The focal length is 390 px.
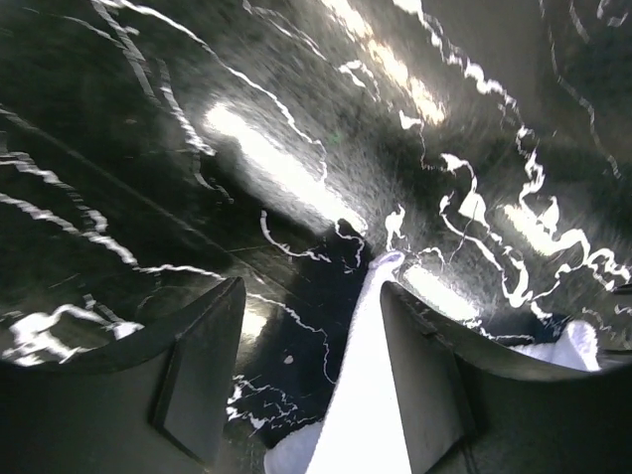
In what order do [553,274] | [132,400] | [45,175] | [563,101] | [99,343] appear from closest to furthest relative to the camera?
[132,400] → [45,175] → [99,343] → [563,101] → [553,274]

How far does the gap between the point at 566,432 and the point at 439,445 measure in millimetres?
40

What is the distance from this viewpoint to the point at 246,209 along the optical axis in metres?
0.156

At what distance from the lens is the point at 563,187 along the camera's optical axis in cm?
22.3

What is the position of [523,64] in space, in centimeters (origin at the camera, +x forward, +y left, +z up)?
(18.5, -10.0, 8.3)

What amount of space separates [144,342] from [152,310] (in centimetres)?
7.7

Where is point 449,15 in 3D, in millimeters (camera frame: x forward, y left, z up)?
(163, -57, 94)

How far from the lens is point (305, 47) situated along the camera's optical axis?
0.145 meters

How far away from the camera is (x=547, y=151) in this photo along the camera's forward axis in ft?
0.687

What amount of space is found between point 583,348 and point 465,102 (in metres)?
0.177

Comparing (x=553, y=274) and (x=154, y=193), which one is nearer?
(x=154, y=193)

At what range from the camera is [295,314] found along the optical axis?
0.590ft

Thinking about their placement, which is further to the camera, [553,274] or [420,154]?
[553,274]

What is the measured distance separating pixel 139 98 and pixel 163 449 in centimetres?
10.8

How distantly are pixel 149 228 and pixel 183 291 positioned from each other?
29 millimetres

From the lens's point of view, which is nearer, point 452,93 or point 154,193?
point 154,193

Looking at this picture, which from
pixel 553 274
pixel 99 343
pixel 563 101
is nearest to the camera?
pixel 99 343

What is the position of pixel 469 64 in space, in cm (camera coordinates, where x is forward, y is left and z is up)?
(17.4, -6.9, 7.8)

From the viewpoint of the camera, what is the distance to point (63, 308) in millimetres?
141

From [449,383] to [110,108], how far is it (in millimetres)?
129

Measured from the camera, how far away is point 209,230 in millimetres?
153

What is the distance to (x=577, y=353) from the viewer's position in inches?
9.25

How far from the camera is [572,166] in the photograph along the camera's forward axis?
0.220 metres
